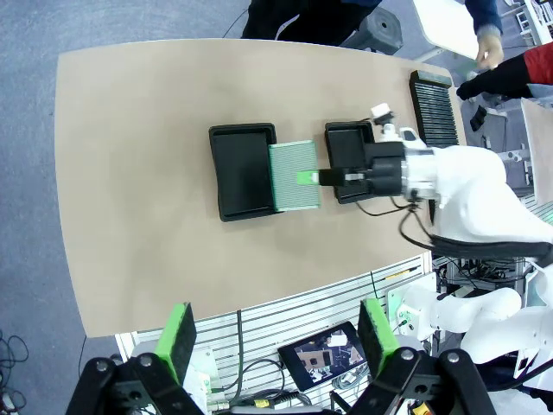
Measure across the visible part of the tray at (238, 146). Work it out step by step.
Actual size: about 19.0 cm
Edge pixels: (241, 124), (252, 217)
Size in pixels = sqrt((252 - 241)^2 + (217 - 124)^2) = 94 px
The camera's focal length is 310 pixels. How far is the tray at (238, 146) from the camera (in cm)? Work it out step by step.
Depth = focal length * actual size / size in pixels = 310 * 19.0 / 94 = 62.7 cm
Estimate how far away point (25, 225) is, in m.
1.12
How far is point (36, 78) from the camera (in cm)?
111.1
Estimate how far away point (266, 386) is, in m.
0.81
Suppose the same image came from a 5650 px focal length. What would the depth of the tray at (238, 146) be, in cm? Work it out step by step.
Depth = focal length * actual size / size in pixels = 5650 * 19.0 / 94 = 1142.0 cm
